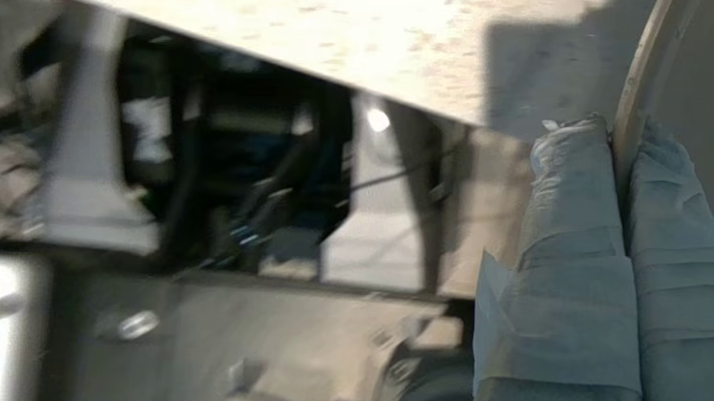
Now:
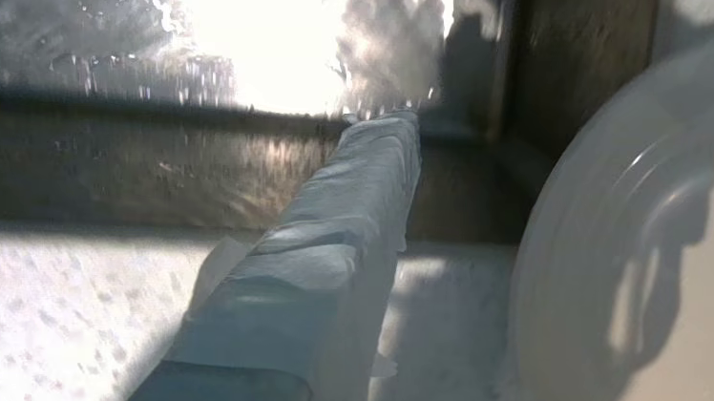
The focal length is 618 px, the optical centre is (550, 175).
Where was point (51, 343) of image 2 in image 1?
out of view
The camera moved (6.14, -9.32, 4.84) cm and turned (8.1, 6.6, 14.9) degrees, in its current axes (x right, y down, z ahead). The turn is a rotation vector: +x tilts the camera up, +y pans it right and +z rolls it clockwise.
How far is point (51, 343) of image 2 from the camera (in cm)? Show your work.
In image 1: out of view, so can't triangulate
Depth by eye: about 19.2 cm
